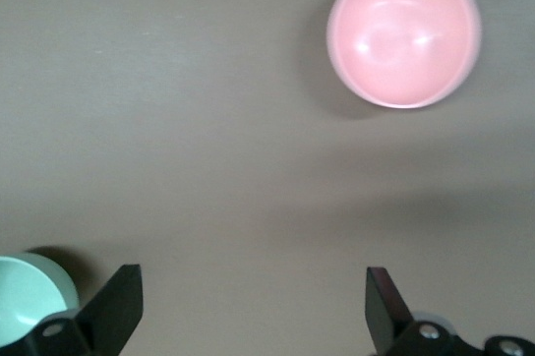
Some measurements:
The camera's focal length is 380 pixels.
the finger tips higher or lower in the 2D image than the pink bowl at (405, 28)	lower
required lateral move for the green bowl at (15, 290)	left
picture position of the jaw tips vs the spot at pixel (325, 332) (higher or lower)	higher
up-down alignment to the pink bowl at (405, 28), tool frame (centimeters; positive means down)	-14.6
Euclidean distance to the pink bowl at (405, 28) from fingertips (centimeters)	32.5
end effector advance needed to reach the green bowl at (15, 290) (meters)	0.272
